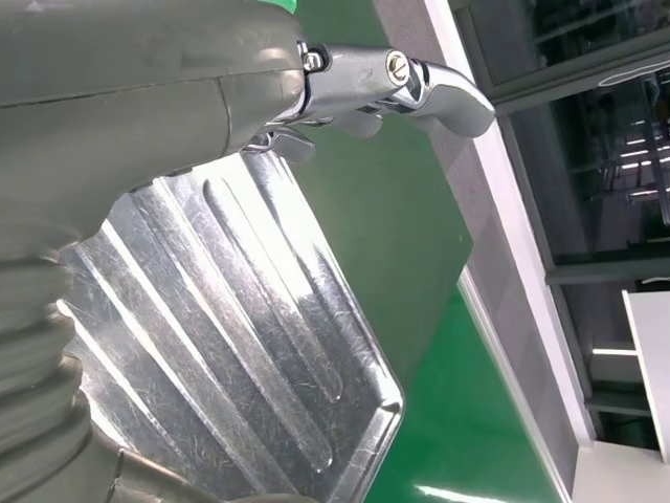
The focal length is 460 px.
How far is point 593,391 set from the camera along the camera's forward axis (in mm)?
3983

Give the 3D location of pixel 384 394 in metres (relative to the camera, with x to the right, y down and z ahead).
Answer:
(0.042, 0.124, 0.395)

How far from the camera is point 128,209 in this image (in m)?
0.235

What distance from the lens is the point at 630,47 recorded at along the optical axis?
2.487 m

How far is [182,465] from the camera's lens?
0.799 ft

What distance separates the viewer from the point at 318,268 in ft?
1.148

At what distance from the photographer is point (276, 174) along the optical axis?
12.76 inches

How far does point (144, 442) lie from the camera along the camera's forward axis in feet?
0.747

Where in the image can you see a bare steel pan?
(252, 347)

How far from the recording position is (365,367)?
0.384 meters
